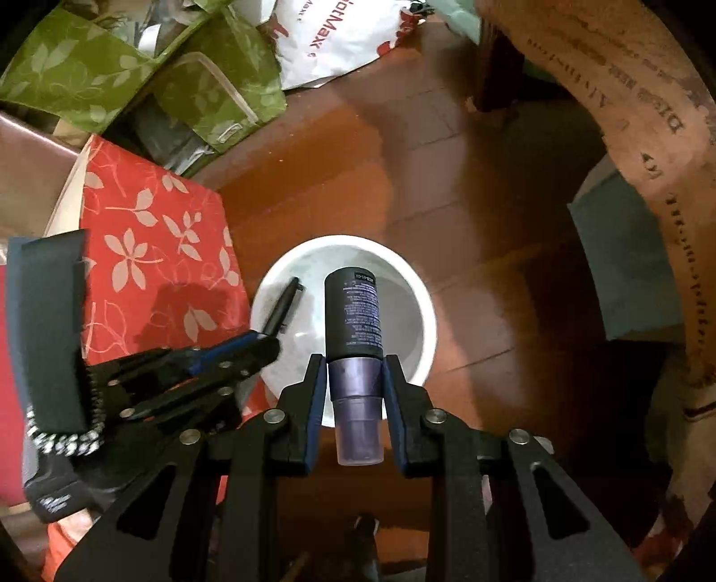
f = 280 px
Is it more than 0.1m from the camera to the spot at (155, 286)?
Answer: yes
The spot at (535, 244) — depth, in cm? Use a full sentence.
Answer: Seen from the camera, the spot at (535, 244) lies at a depth of 36.2cm.
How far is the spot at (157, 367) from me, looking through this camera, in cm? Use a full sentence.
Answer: The estimated depth of the spot at (157, 367) from the camera is 13.2cm.
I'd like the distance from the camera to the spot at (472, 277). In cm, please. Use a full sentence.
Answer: Relative to the camera, the spot at (472, 277) sits at a depth of 39.1cm.
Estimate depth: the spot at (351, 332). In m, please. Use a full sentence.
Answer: The spot at (351, 332) is at a depth of 0.114m.
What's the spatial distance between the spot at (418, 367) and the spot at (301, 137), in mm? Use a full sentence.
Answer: The direct distance between the spot at (418, 367) and the spot at (301, 137) works out to 483mm.
